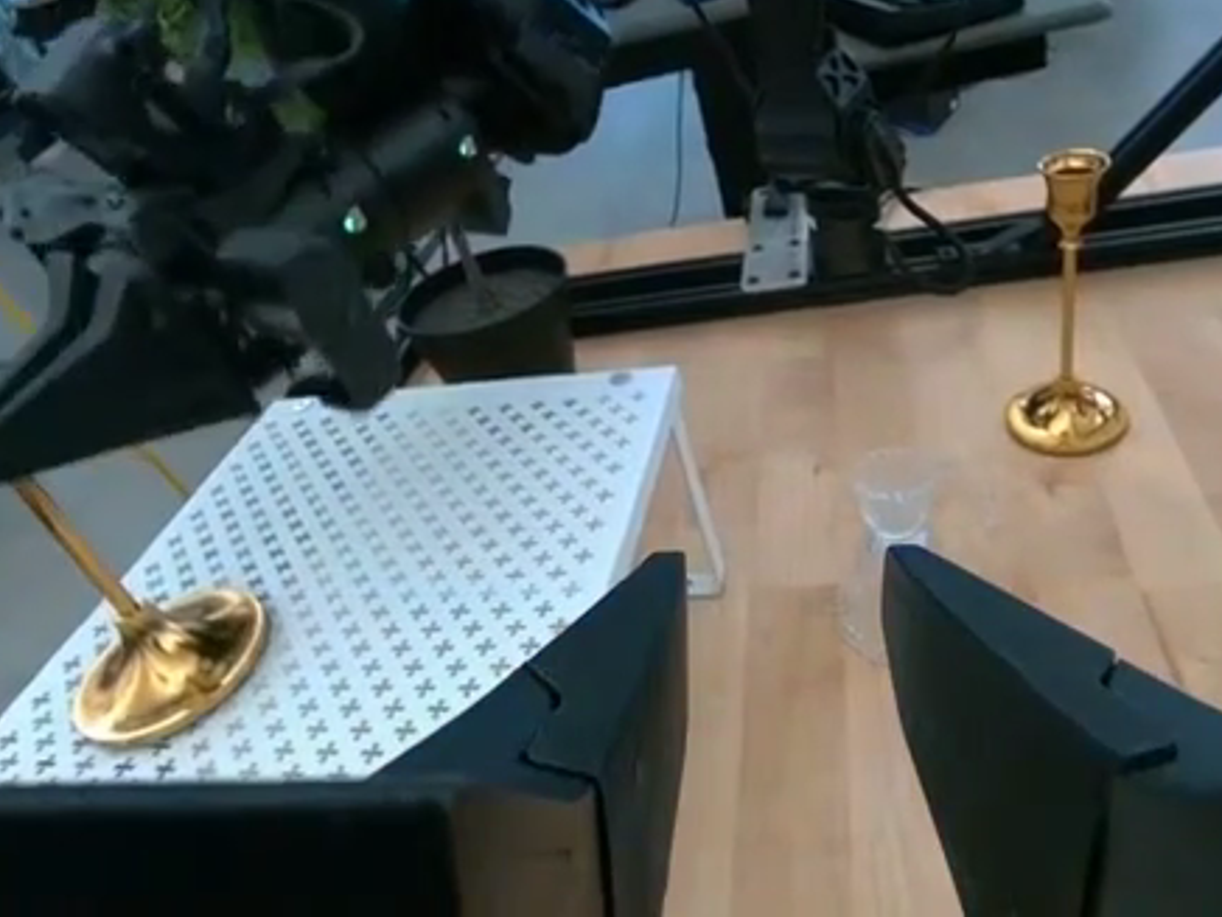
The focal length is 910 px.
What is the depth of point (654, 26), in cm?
94.3
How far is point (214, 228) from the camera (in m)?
0.270
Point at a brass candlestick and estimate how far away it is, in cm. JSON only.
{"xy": [1063, 416], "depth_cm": 51.9}
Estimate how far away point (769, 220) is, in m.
0.781
